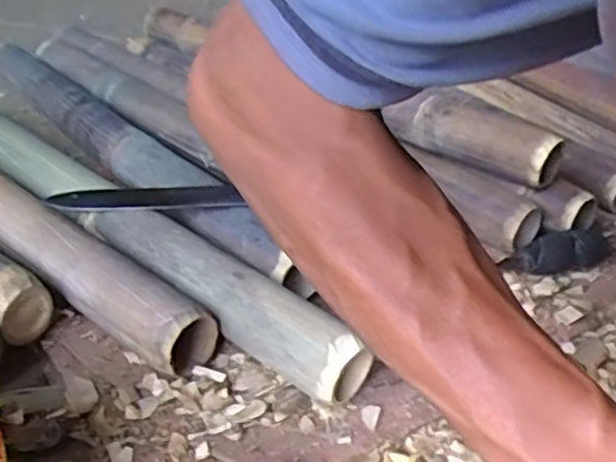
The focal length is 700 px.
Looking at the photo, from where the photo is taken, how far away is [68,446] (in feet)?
1.543

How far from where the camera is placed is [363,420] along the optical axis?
50.9cm

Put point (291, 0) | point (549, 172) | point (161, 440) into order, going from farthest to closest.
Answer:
point (549, 172) → point (161, 440) → point (291, 0)

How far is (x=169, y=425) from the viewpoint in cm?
48.3

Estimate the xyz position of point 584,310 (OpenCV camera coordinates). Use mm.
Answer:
(244, 70, 631)

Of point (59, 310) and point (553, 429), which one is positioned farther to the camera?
point (59, 310)

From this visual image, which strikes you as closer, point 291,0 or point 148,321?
point 291,0

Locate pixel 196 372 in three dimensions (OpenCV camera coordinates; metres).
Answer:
(-0.082, 0.105, 0.517)

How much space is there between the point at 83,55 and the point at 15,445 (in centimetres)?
69.5

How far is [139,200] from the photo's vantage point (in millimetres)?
632

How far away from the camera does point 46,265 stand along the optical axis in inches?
22.41

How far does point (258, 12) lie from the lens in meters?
0.247

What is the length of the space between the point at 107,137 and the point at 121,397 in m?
0.355

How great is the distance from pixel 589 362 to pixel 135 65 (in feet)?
2.292

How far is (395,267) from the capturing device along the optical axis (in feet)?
0.806

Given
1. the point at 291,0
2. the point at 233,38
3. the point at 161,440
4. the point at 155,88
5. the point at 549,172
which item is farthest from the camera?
the point at 155,88

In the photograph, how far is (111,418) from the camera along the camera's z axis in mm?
489

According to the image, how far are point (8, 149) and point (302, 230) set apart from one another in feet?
1.862

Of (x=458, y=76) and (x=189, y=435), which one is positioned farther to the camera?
(x=189, y=435)

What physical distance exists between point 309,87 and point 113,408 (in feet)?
1.100

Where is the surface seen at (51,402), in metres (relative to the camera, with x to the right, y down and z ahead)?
(-0.188, 0.125, 0.508)

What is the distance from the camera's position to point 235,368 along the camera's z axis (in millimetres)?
532

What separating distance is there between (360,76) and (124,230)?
1.367ft
